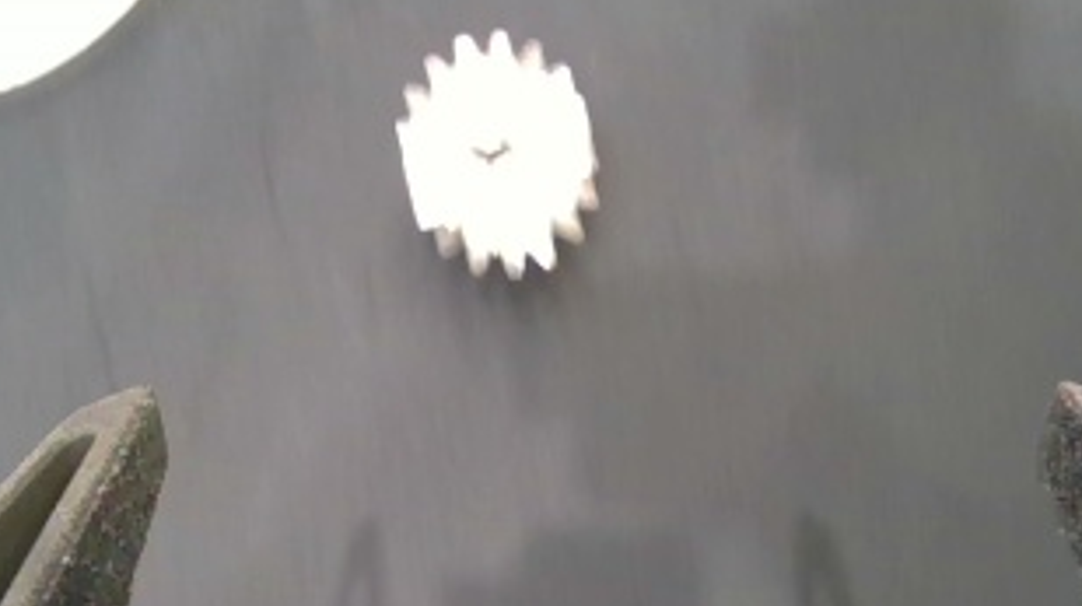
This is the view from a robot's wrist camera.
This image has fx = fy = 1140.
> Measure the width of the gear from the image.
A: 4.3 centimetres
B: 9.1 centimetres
A
